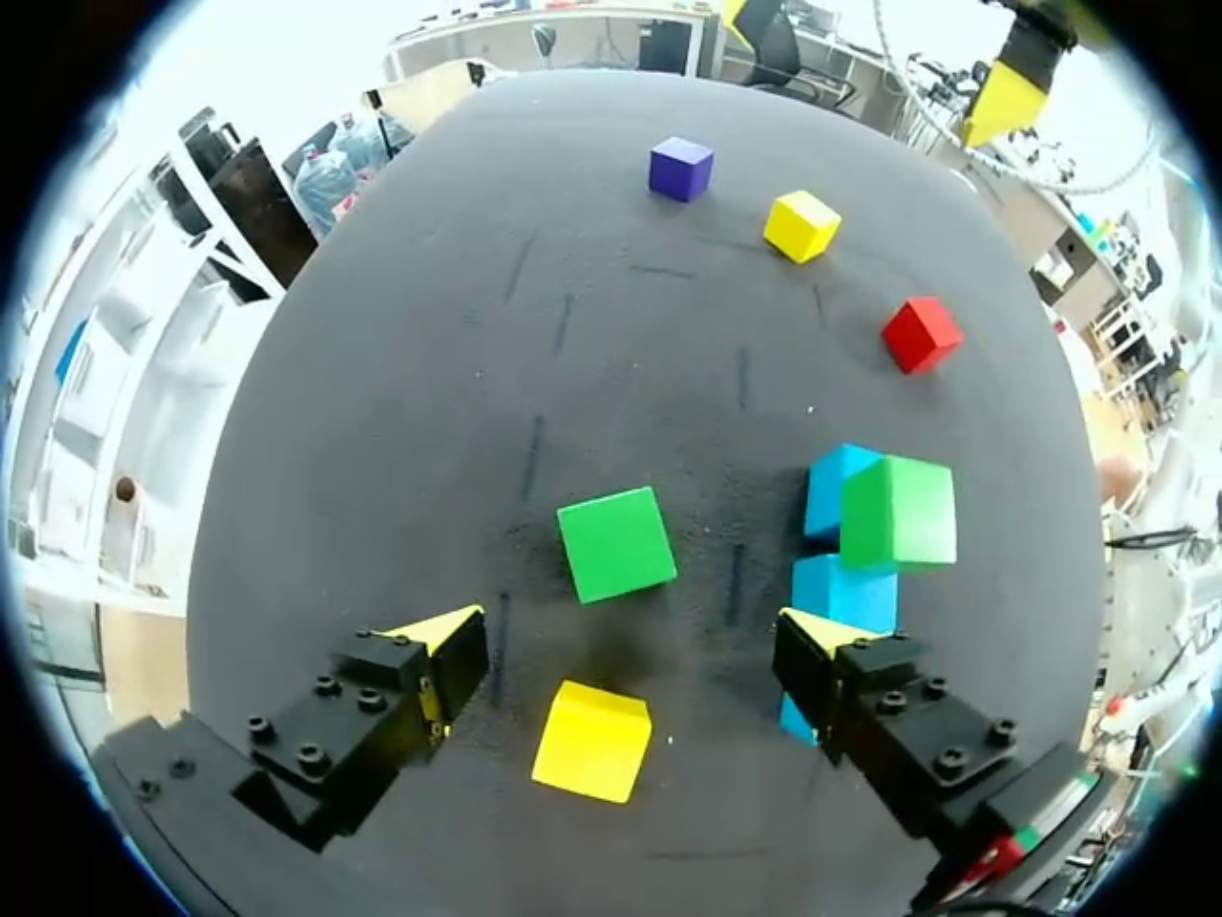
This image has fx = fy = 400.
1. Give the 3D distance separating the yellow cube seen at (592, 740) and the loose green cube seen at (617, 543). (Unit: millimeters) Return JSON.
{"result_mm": 61}
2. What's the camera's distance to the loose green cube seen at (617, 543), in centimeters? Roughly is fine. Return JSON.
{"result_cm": 12}
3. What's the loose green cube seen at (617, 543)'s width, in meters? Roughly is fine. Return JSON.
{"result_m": 0.03}
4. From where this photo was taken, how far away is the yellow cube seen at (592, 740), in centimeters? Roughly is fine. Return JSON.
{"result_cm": 10}
